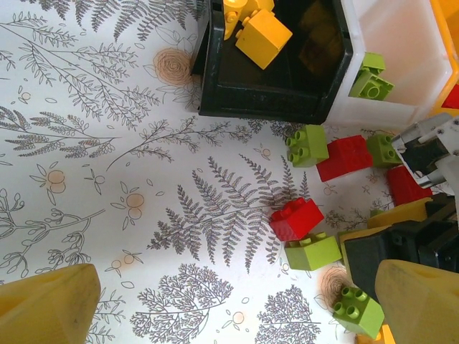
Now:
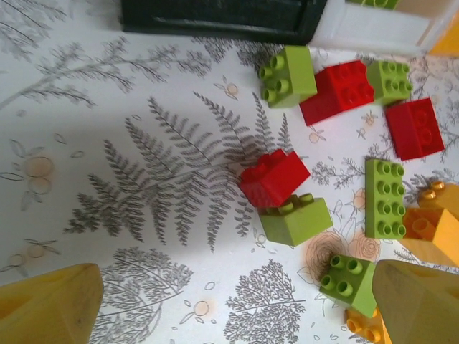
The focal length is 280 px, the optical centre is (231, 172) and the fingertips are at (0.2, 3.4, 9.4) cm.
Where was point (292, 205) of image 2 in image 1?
[310, 240]
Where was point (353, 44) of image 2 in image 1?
[357, 123]
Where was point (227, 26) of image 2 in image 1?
[266, 112]
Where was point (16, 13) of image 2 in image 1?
[131, 101]
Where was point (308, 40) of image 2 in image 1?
[322, 121]
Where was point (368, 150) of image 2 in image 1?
[372, 203]
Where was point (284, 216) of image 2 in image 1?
[303, 247]
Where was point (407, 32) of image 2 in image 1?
[398, 115]
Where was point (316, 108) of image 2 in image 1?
[329, 168]
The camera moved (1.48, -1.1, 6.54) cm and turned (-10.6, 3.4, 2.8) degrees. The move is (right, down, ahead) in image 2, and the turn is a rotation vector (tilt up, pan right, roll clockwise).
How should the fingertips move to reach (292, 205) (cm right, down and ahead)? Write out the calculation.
Same point in image 1: (310, 240)
Lens distortion: small
Without the rotation = (310, 240) rotated by (10.6, -3.4, -2.8) degrees = (292, 183)
Shift in y = 183 - 205 = -22 px
Pixels from centre = 183 - 172 = 11 px
Depth = (focal length · move down - pixels from centre · move ahead) / shift = (280 · (-1.1) - 11 · 6.54) / (-22) = (-308 - 71.94) / (-22) = -379.94 / (-22) = 17.3 cm
Right of the camera = (x - centre x) · depth / focal length = (292 - 231) · 17.3 / 280 = 3.8 cm
Down from the camera = (y - centre y) · depth / focal length = (205 - 172) · 17.3 / 280 = 2.0 cm
Offset = (right, down, depth) - fingertips = (3.8, 2.0, 17.3) - (0.2, 3.4, 9.4) = (3.6, -1.4, 7.9) cm
If I closed now, would that point be between the fingertips? no
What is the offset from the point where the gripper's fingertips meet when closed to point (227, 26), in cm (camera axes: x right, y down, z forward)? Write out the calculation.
Same point in image 1: (266, 112)
Lens distortion: small
Without the rotation = (266, 112) rotated by (10.6, -3.4, -2.8) degrees = (246, 54)
Shift in y = 54 - 26 = 28 px
Pixels from centre = 54 - 172 = -118 px
Depth = (focal length · move down - pixels from centre · move ahead) / shift = (280 · (-1.1) - (-118) · 6.54) / 28 = (-308 - (-771.72)) / 28 = 463.72 / 28 = 16.6 cm
Right of the camera = (x - centre x) · depth / focal length = (227 - 231) · 16.6 / 280 = -0.2 cm
Down from the camera = (y - centre y) · depth / focal length = (26 - 172) · 16.6 / 280 = -8.7 cm
Offset = (right, down, depth) - fingertips = (-0.2, -8.7, 16.6) - (0.2, 3.4, 9.4) = (-0.4, -12.1, 7.2) cm
If I closed now, would that point be between the fingertips? no
